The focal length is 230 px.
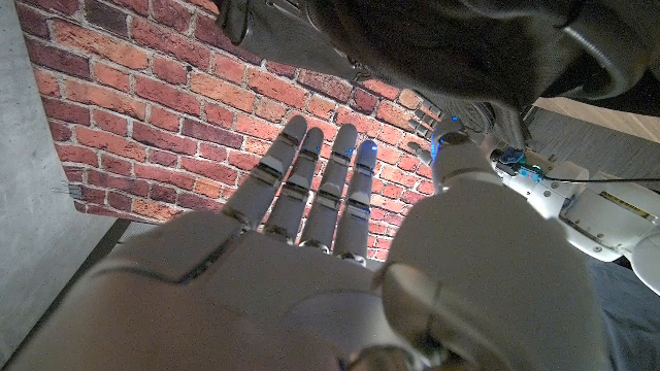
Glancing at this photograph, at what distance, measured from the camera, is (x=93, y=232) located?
4.249ft

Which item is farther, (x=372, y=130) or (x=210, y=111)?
(x=372, y=130)

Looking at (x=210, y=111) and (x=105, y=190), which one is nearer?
(x=210, y=111)

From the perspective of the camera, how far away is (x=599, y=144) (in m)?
1.45

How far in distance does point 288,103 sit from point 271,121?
79 mm

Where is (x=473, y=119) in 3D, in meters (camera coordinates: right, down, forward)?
(0.153, -0.076, 0.252)

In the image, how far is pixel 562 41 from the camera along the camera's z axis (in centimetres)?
15.6

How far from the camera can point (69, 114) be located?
2.245 feet

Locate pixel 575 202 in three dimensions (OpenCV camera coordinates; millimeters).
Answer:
(301, 10, 285)

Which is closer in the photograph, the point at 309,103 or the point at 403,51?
the point at 403,51

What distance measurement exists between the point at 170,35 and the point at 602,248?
37.83 inches

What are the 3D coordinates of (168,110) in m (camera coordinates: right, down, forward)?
(-0.519, -0.239, 0.717)

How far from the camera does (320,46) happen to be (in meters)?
0.40

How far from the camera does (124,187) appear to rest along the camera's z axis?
81.9 centimetres

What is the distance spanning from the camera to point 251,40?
12.91 inches

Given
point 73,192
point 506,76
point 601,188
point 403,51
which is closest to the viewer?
point 403,51

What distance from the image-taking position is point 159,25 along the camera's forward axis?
0.61m

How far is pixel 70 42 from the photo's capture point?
1.970ft

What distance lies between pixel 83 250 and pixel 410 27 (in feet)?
6.03

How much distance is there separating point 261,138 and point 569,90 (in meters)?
0.77

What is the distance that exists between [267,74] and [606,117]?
0.86m

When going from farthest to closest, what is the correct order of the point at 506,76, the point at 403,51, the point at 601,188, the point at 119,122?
the point at 119,122
the point at 601,188
the point at 506,76
the point at 403,51

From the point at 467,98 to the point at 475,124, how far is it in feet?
0.45
